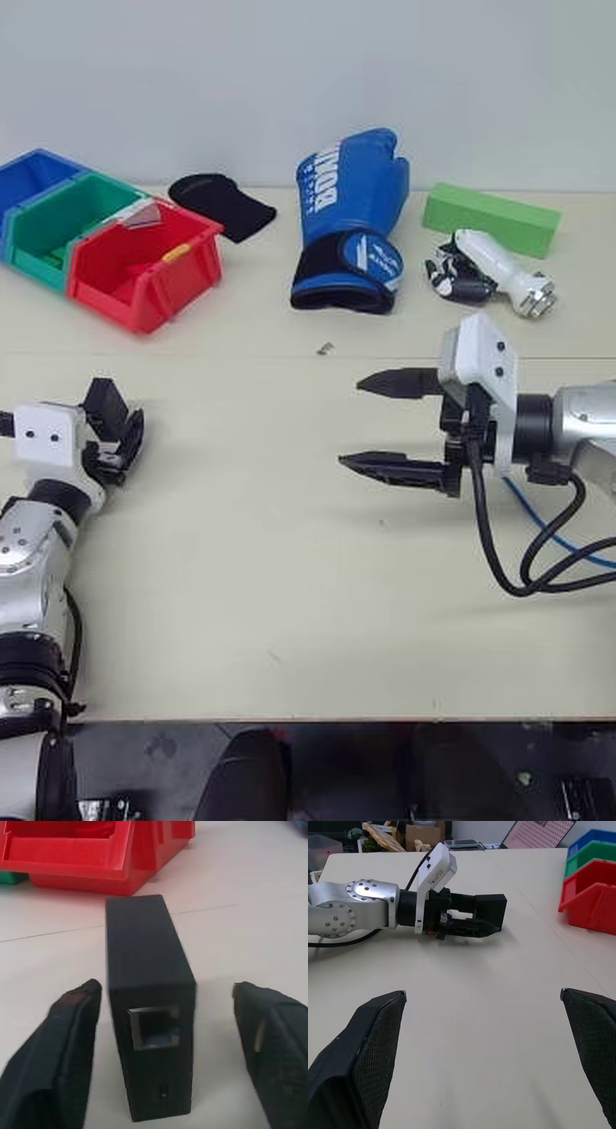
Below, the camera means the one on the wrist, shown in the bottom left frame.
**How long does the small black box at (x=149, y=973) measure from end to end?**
7.6 centimetres

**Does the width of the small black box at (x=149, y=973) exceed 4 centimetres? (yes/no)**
No

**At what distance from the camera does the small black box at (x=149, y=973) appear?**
7.5 centimetres

